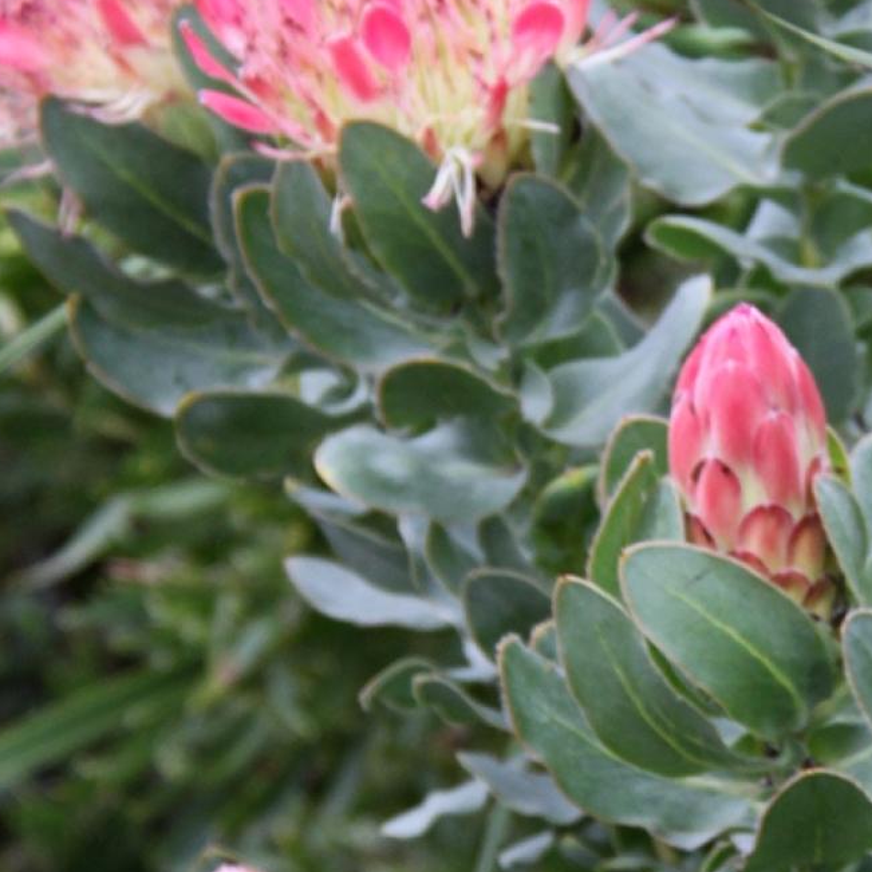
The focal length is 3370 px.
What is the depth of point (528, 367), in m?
0.792
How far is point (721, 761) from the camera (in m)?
0.705
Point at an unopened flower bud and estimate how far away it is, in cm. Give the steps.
Position in the image: (754, 453)
Endpoints: (725, 315), (804, 607)
Span in the image = √((804 − 725)² + (607 − 315)²) = 302 px
Real span ≈ 6.2 cm
Distance = focal length × real span / span in the image = 3370 × 6.2 / 302 = 69.2 cm
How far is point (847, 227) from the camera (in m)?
0.827
